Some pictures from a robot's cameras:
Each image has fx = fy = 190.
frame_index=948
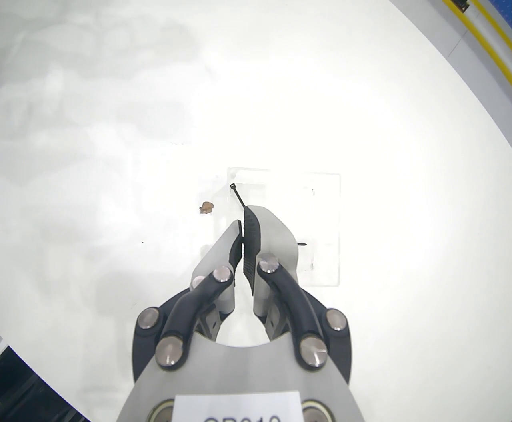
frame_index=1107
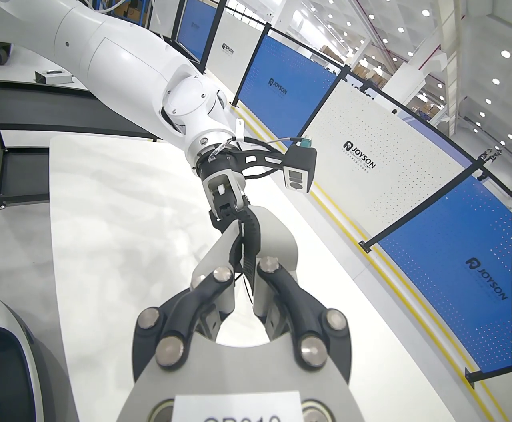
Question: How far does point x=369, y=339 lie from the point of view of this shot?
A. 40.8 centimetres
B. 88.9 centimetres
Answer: A.

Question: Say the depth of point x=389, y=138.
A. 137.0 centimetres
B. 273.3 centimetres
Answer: A.

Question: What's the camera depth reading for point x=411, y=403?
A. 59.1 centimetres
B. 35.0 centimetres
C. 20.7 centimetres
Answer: B.

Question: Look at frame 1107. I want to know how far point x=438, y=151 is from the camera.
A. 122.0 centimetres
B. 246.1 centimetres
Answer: A.

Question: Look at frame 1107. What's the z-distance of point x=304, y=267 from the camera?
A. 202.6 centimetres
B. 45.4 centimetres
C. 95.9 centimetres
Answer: B.

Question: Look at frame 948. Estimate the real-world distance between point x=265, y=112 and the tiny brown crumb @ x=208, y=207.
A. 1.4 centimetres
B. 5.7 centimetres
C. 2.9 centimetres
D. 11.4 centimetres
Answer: D.

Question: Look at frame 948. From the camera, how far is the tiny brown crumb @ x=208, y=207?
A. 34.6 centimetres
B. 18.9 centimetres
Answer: B.

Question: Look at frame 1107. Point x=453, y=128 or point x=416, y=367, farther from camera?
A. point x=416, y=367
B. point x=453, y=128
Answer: B.

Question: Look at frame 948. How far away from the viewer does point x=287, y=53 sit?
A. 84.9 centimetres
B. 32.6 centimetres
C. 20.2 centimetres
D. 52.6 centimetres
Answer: C.

